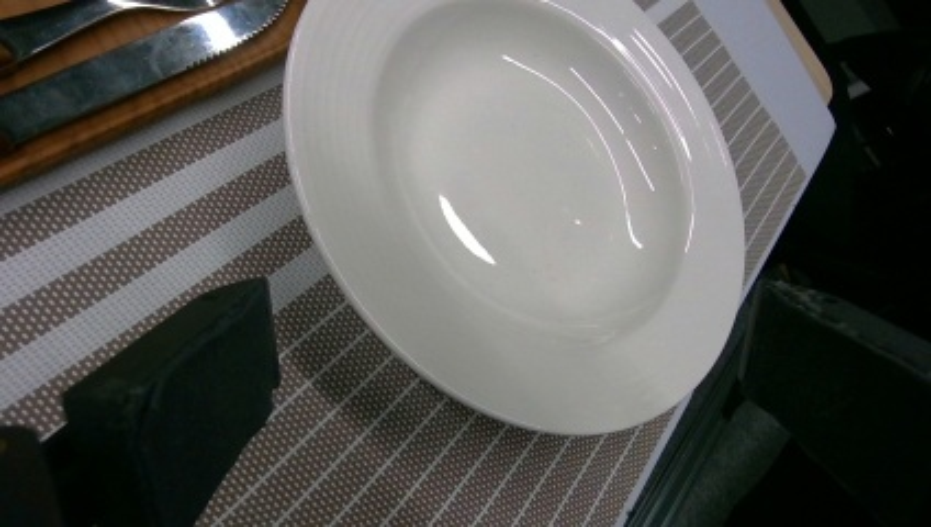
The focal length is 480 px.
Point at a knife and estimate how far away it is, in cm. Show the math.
Position in the image: (130, 69)
Opposite edges: (129, 45), (148, 87)
Size in pixels = sqrt((148 - 129)^2 + (87 - 45)^2) = 46 px
Physical size: about 1.5 cm
Depth = focal length * physical size / size in pixels = 480 * 1.5 / 46 = 15.7 cm
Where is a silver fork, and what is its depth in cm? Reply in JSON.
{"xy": [40, 27], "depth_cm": 14.3}
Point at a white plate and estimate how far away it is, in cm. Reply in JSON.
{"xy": [512, 172], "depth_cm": 20.9}
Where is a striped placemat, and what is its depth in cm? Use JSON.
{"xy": [159, 220], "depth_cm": 14.9}
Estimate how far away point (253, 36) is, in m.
0.171
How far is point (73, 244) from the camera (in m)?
0.137
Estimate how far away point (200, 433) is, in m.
0.063
